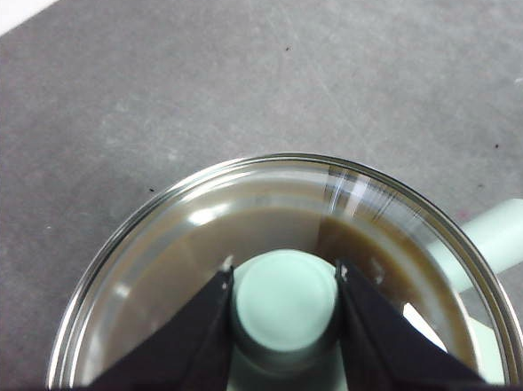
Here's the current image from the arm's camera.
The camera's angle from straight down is 30 degrees.
